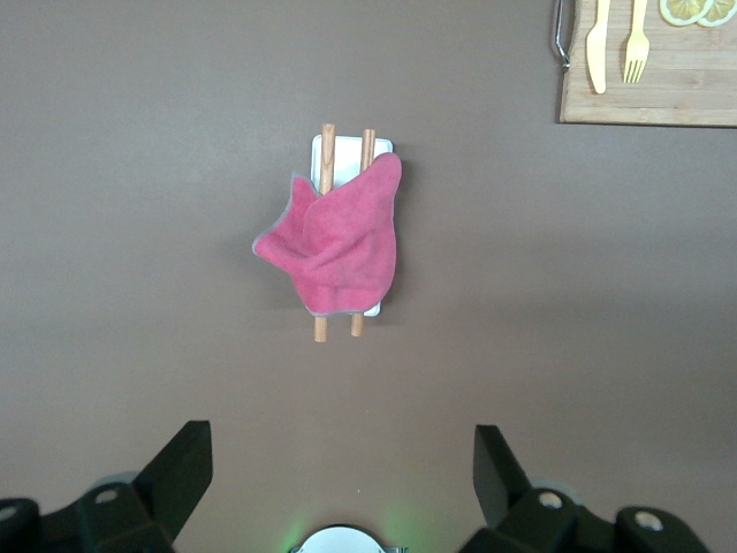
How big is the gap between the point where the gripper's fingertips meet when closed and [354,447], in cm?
55.2

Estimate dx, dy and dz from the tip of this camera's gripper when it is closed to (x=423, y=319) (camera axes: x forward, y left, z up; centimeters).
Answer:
(47.4, -8.3, 0.8)

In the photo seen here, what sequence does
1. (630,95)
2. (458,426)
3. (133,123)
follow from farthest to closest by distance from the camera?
(458,426) > (133,123) > (630,95)

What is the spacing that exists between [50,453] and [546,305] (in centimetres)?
79.4

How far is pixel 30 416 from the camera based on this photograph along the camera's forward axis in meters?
0.687

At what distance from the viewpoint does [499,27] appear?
555mm

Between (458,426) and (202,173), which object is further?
(458,426)

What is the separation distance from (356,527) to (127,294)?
0.503m

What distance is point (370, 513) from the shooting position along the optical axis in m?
0.704

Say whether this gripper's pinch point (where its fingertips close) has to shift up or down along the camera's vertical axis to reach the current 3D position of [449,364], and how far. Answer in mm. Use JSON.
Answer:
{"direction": "down", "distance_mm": 59}

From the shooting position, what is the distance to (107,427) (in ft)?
2.257

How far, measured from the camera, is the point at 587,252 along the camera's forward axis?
610 millimetres

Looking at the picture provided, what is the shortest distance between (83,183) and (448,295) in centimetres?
53.1

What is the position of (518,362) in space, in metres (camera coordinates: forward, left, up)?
(0.645, -0.212, -0.117)

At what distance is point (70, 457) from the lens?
2.299 ft

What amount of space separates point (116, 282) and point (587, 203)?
668 millimetres

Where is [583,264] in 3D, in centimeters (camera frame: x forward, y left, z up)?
(61.3, -29.1, 2.3)

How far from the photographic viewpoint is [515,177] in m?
0.593

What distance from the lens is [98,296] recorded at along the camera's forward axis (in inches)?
25.39

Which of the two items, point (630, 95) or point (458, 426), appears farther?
point (458, 426)

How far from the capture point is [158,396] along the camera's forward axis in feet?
2.212

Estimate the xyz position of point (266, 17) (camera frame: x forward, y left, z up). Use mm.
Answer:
(562, 134, 335)

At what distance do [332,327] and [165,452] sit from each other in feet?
1.698

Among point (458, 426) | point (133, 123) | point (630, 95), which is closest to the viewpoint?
point (630, 95)

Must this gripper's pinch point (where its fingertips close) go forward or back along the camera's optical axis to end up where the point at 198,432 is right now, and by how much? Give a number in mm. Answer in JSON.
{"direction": "back", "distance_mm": 23}

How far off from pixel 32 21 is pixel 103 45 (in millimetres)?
91
